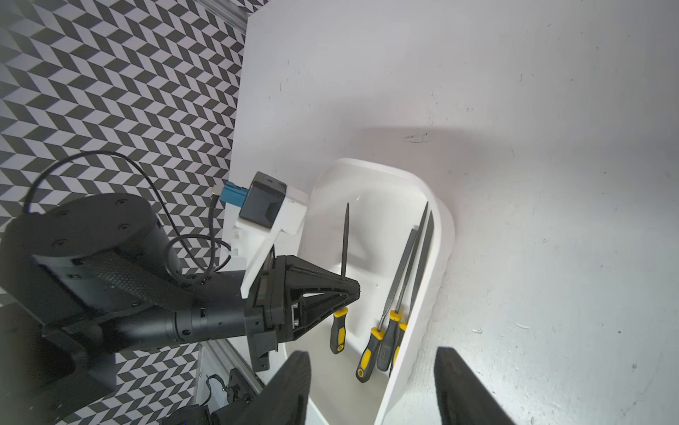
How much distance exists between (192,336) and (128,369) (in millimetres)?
590

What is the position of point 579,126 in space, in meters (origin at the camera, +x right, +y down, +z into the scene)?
(0.178, -0.065, 0.182)

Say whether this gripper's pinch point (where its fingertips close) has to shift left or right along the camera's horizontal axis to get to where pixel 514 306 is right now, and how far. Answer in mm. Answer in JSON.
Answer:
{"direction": "right", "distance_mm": 140}

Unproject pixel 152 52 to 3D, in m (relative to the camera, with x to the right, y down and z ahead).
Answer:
(-0.422, -0.334, 0.515)

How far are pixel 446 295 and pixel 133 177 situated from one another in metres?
0.665

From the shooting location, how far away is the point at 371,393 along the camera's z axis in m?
0.263

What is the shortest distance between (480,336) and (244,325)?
20.6cm

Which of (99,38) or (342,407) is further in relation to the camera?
(99,38)

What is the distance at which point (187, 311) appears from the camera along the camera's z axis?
0.634 feet

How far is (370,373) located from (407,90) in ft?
1.010

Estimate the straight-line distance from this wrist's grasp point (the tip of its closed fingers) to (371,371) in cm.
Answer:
21.3

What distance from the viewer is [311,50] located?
39.7cm

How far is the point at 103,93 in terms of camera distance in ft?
1.558

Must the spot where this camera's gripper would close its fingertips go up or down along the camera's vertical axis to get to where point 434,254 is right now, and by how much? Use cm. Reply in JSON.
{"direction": "up", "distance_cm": 2.5}

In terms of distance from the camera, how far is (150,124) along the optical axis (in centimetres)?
53.4

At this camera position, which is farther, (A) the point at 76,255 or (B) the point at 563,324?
(B) the point at 563,324

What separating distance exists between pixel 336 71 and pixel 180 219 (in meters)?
0.531

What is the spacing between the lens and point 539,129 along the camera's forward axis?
7.75 inches

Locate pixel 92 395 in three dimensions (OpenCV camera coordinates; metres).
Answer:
(-0.197, 0.127, 0.183)

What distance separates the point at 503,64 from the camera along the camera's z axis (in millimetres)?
217

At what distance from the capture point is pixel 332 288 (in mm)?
243

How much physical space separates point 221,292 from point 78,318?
0.092 m

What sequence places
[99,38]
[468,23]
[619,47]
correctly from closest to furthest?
[619,47] < [468,23] < [99,38]

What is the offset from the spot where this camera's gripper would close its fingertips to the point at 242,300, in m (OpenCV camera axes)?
(-0.088, 0.014, 0.104)

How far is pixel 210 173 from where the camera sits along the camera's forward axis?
2.098 ft

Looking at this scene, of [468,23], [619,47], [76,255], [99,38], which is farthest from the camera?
[99,38]
